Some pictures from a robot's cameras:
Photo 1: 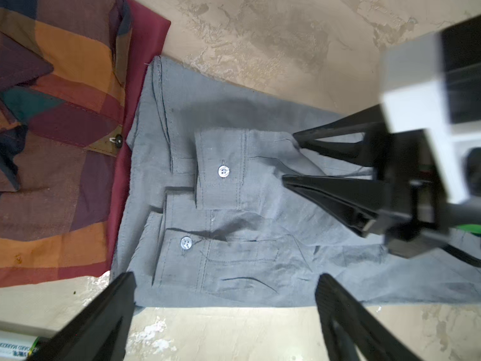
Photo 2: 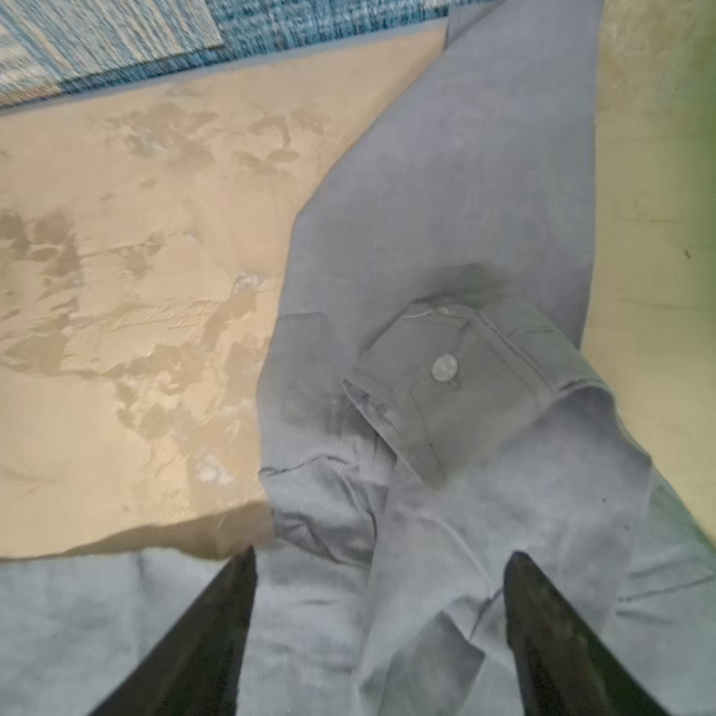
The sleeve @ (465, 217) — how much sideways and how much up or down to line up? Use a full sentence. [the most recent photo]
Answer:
Aiming the tool tip at the sleeve @ (465, 217) without moving forward requires 51 mm right and 50 mm up.
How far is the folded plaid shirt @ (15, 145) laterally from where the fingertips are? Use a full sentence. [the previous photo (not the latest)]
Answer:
Relative to the jaws, the side-to-side position of the folded plaid shirt @ (15, 145) is 160 mm left.
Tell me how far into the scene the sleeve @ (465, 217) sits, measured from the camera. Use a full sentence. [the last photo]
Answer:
Seen from the camera, the sleeve @ (465, 217) lies at a depth of 227 mm.
